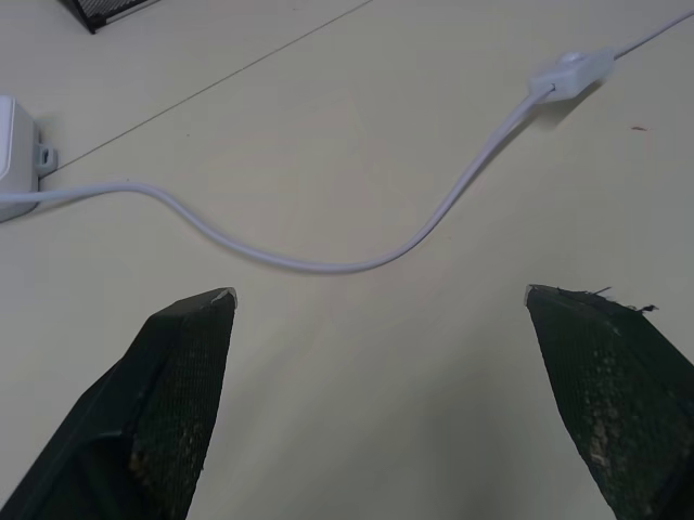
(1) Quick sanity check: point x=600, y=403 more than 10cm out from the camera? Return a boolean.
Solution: False
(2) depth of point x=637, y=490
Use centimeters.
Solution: That's 6.5cm.
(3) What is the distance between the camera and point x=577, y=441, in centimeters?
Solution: The camera is 8.1cm from point x=577, y=441.
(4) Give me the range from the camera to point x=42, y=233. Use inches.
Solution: Its depth is about 9.7in.
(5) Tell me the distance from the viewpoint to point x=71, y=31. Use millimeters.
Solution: Roughly 398mm from the viewpoint.
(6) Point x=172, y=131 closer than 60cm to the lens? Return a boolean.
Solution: True
